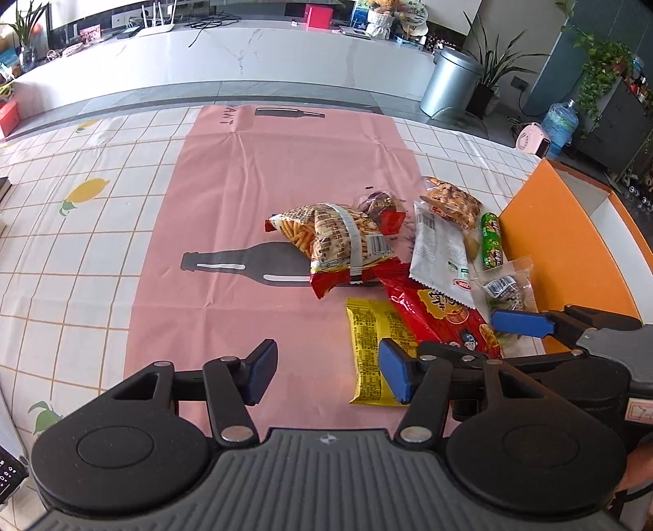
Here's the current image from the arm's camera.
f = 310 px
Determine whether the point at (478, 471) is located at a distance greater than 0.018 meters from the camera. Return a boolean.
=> True
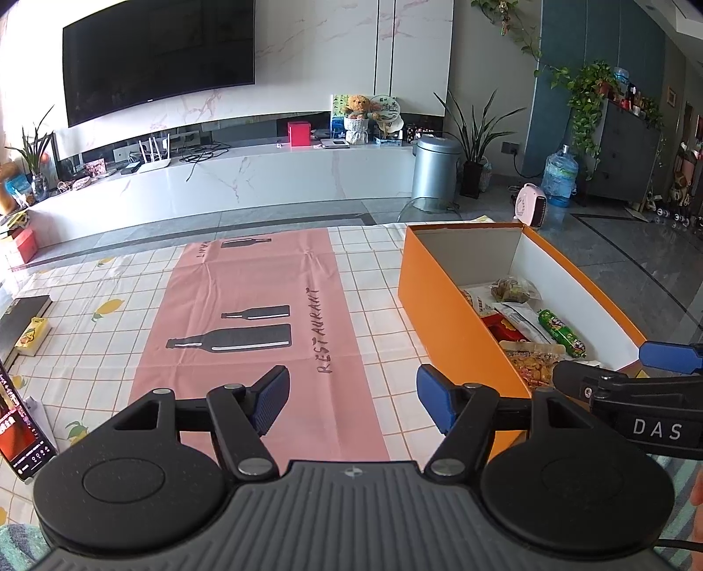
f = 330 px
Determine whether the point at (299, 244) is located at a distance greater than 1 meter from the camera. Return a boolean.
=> False
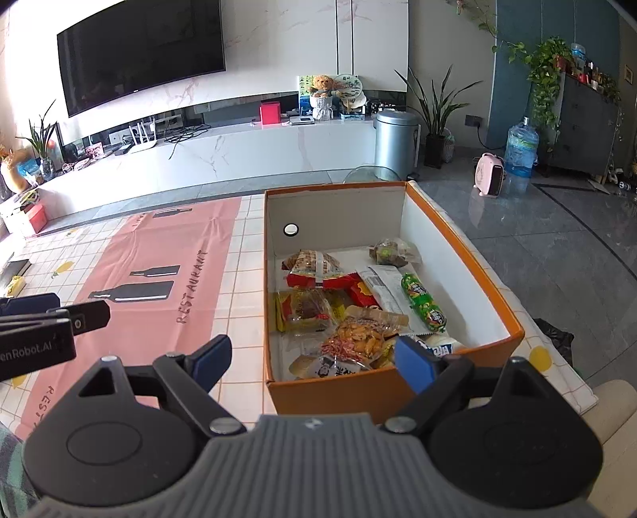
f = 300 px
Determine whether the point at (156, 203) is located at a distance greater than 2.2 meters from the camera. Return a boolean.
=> False
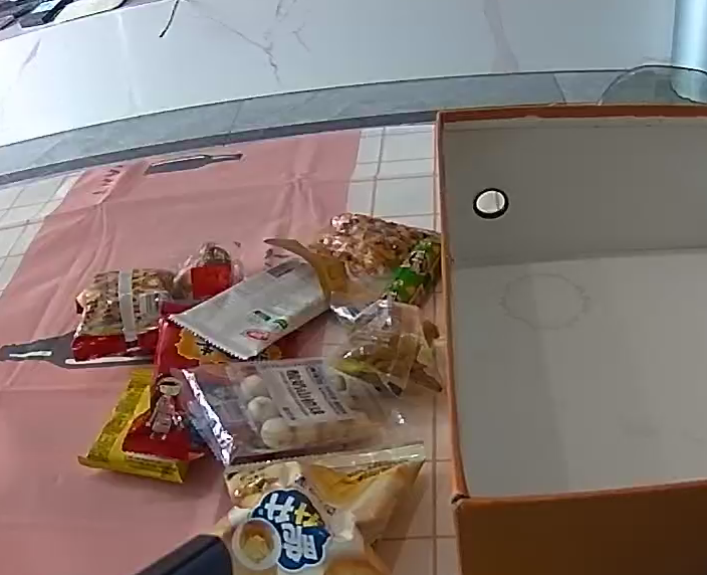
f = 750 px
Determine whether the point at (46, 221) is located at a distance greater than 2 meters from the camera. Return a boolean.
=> False
